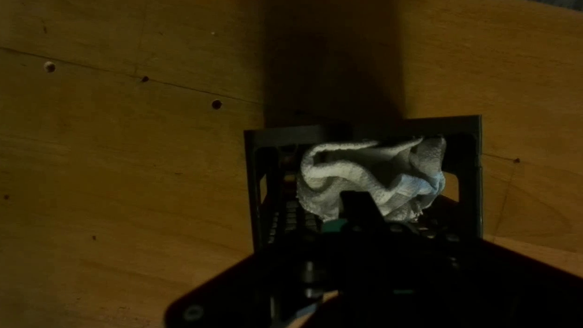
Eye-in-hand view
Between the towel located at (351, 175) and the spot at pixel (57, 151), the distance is 11.3 inches.
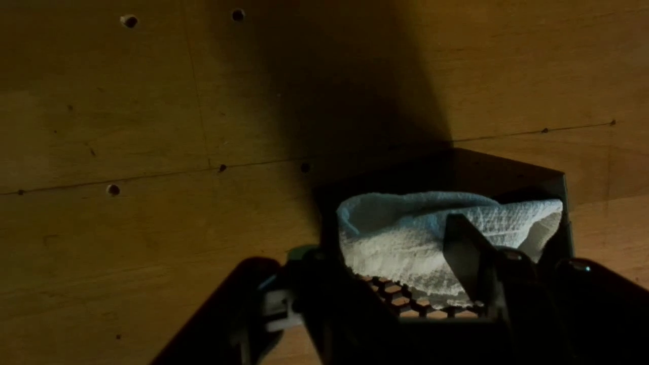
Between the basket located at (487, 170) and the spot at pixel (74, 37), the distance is 12.5 inches.
